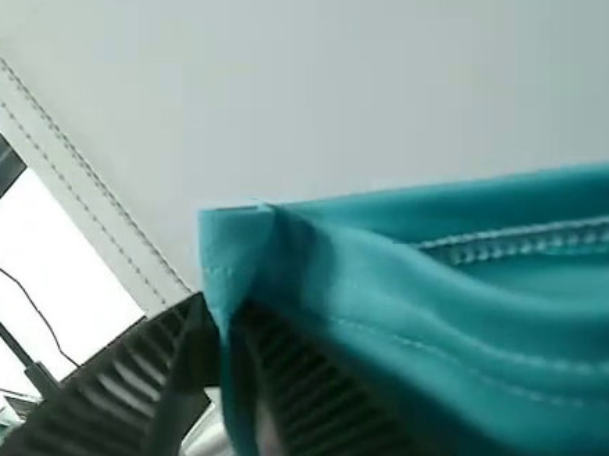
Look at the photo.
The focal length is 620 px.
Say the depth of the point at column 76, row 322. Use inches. 48.0in
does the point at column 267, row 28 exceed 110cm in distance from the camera no
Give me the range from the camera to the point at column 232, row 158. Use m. 0.595m
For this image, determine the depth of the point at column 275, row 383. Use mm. 104mm
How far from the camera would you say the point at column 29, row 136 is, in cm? 65.1cm
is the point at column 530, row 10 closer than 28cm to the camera no
